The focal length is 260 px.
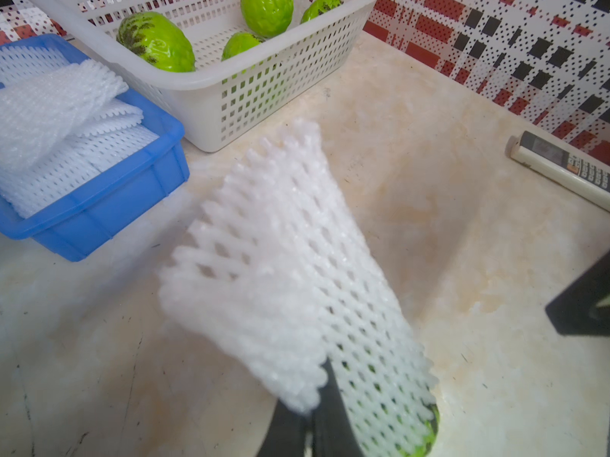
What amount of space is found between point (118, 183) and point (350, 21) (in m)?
0.304

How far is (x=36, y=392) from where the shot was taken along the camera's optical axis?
16.9 cm

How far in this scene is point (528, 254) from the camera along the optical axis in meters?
0.270

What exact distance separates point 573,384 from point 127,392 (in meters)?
0.344

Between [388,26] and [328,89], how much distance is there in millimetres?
266

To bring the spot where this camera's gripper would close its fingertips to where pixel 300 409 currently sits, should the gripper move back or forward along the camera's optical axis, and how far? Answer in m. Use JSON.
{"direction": "back", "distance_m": 0.029}

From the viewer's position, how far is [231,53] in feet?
0.872

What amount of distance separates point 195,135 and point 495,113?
1.417 ft

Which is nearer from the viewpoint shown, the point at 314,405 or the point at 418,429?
the point at 314,405

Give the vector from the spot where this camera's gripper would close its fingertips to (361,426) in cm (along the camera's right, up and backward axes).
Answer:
(2.2, -2.6, -0.9)

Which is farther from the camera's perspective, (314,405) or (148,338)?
(148,338)

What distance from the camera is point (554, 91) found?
1.328ft

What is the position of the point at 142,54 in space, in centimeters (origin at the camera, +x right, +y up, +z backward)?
(-15.8, 15.9, -25.0)

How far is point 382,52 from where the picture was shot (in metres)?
0.442

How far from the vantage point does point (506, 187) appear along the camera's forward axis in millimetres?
315

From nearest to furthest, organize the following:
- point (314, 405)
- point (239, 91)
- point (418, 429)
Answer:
point (314, 405), point (418, 429), point (239, 91)

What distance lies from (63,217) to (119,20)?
282mm

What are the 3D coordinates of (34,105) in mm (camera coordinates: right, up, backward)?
(-188, 80, -179)

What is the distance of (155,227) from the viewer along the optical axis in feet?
0.767

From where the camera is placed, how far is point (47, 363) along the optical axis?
177mm

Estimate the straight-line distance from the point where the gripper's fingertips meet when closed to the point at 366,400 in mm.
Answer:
29

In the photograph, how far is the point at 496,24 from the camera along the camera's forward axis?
0.402m

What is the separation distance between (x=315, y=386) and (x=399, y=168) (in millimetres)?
284

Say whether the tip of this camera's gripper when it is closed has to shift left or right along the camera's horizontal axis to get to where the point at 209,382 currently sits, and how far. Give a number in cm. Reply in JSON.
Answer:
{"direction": "left", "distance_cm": 6.8}

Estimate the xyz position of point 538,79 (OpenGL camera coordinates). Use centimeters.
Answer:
(37.7, 22.6, -40.7)

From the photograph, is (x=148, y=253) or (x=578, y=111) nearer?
(x=148, y=253)

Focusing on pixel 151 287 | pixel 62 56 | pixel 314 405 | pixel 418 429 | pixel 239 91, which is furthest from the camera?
pixel 62 56
